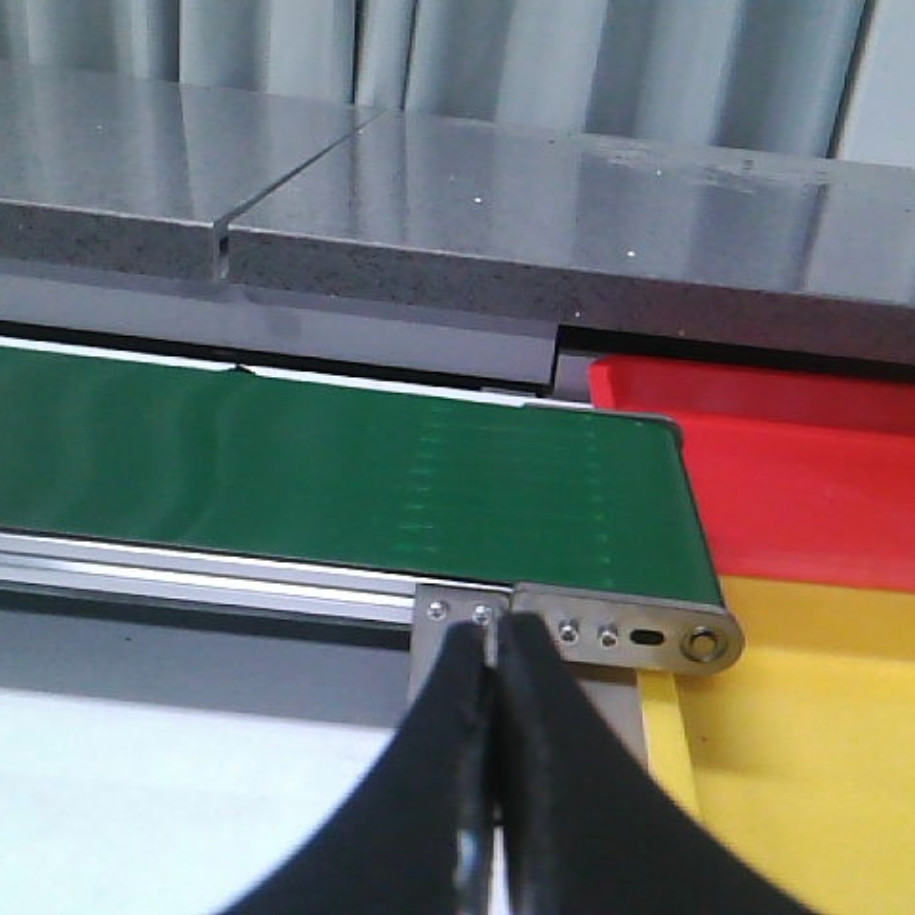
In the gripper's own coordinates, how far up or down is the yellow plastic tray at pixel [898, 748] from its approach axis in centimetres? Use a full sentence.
Measured in the wrist cam image, the yellow plastic tray's vertical distance from the end effector's aim line is 17.0 centimeters down.
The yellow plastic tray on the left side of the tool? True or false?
false
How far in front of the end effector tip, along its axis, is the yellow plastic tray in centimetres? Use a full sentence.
In the gripper's forward direction, the gap from the tips to the yellow plastic tray measures 20.3 centimeters.
